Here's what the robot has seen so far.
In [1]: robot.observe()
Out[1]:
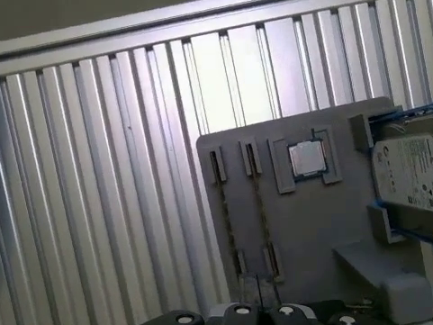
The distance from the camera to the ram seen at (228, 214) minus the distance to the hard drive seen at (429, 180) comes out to 11.0 centimetres.
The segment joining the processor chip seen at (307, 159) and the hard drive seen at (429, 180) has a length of 11.8 centimetres.
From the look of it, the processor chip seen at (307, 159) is 35.1 centimetres from the camera.
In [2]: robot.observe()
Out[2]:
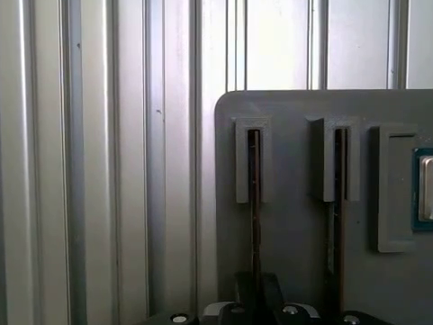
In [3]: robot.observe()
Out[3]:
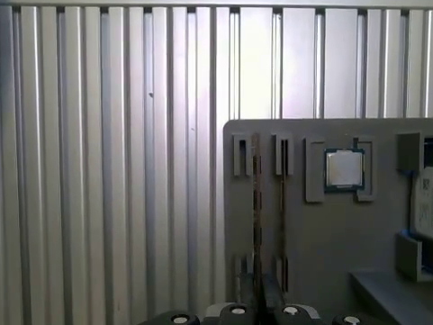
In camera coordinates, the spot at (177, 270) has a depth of 33.5 centimetres.
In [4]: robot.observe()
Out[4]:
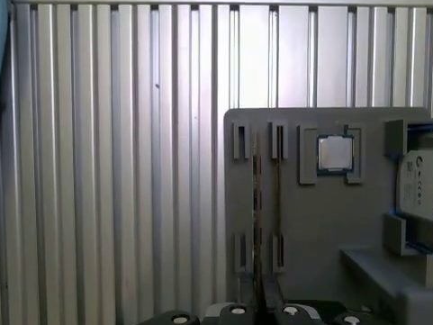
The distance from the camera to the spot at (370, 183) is 34.8 centimetres.
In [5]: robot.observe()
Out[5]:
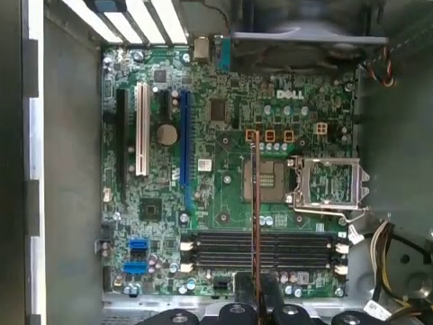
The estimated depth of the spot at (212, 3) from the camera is 21.3 centimetres.
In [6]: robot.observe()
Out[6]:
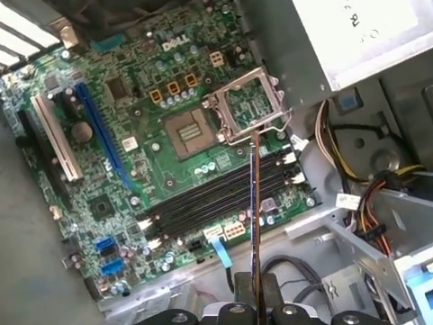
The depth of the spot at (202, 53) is 34.5 centimetres.
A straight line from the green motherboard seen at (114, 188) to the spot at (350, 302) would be 24.5 centimetres long.
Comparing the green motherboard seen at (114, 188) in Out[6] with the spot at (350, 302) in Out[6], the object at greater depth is the green motherboard seen at (114, 188) in Out[6].
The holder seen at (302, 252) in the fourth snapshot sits 35.2 centimetres from the camera.
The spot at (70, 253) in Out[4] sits 36.7 centimetres from the camera.
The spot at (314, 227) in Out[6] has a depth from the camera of 35.2 centimetres.
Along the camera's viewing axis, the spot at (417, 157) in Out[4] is 30.5 centimetres out.
